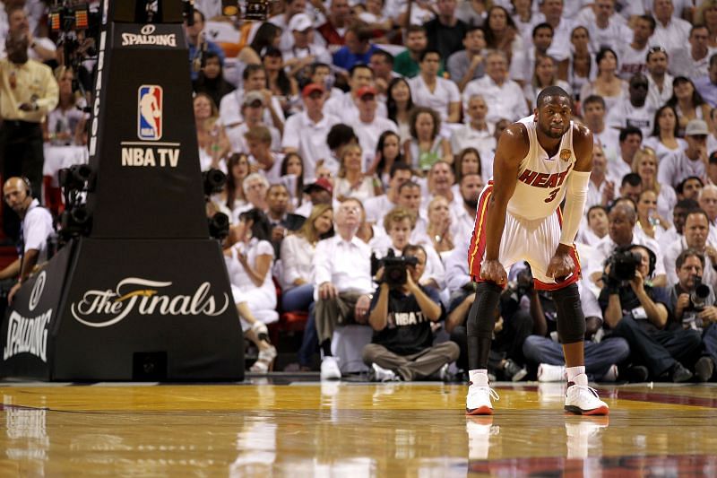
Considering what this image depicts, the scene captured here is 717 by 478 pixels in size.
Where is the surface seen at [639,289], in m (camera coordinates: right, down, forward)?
(2.24, 0.40, 17.64)

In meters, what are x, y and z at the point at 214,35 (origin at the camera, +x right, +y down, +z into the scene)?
(-1.61, -2.28, 24.78)

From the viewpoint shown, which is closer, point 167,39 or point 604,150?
point 167,39

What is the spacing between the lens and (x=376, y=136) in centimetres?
2473

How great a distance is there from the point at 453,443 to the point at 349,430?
0.93 m

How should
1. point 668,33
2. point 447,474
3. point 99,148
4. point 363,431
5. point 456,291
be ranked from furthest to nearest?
point 668,33 > point 456,291 > point 99,148 > point 363,431 > point 447,474

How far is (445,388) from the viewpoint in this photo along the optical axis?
15.4 m

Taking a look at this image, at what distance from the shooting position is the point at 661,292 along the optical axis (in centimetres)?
1914

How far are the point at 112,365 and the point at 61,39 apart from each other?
3.32 metres

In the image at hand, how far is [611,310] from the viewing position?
720 inches

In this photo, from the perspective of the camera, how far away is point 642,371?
17.8 meters

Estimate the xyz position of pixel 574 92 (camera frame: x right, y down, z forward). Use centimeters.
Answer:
(275, -186, 2809)

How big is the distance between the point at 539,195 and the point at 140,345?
17.0ft

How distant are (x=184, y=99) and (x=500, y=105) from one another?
10715mm

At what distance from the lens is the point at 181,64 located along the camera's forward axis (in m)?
16.2

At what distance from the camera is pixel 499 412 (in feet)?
36.3

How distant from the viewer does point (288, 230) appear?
21.2 metres

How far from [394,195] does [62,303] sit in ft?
24.1

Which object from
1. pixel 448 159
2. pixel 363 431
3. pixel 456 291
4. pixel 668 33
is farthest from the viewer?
pixel 668 33

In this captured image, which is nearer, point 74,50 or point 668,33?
point 74,50

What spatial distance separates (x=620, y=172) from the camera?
25250 millimetres

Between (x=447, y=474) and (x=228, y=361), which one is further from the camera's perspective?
(x=228, y=361)

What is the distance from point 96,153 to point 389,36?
12952mm
